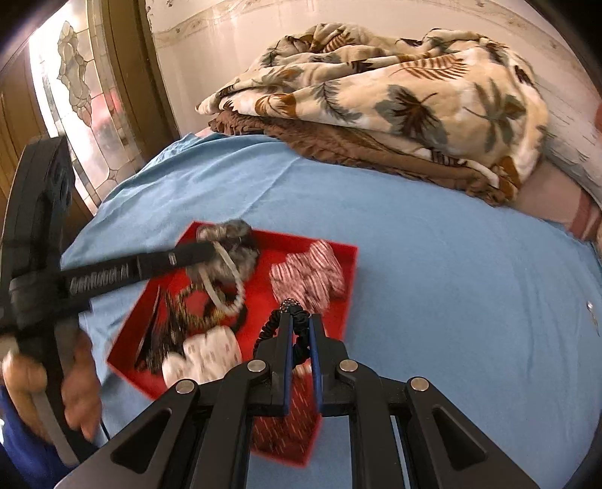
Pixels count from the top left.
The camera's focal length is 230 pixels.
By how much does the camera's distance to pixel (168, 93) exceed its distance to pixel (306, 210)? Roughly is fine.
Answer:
398 millimeters, approximately.
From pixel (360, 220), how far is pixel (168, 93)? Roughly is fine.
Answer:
Around 1114 millimeters.
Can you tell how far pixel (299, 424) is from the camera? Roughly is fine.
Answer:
Estimated at 152 millimeters.
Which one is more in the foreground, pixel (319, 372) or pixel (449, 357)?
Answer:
That's pixel (319, 372).
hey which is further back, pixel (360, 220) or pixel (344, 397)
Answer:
Pixel (360, 220).
